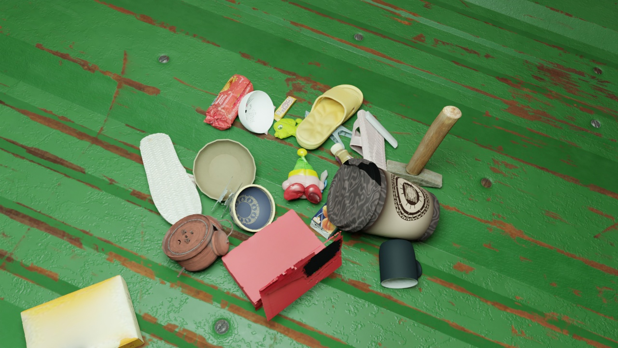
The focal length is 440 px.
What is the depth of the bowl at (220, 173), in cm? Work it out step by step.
Edges: (192, 169), (256, 169)
Real size ≈ 15.9 cm
Size in the image = 256 − 192 = 64 px
Distance from the camera = focal length × real size / size in the image = 440 × 15.9 / 64 = 109.3 cm
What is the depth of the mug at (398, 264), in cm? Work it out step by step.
Edges: (399, 239), (399, 288)
Real size ≈ 11.8 cm
Size in the image = 288 − 239 = 49 px
Distance from the camera = focal length × real size / size in the image = 440 × 11.8 / 49 = 106.0 cm
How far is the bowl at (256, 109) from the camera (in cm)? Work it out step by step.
Edges: (256, 90), (256, 133)
Real size ≈ 11.7 cm
Size in the image = 133 − 90 = 43 px
Distance from the camera = focal length × real size / size in the image = 440 × 11.7 / 43 = 119.7 cm
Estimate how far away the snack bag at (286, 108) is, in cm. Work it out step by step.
Edges: (293, 97), (274, 119)
Real size ≈ 8.5 cm
Size in the image = √((293 − 274)² + (119 − 97)²) = 29 px
Distance from the camera = focal length × real size / size in the image = 440 × 8.5 / 29 = 129.0 cm
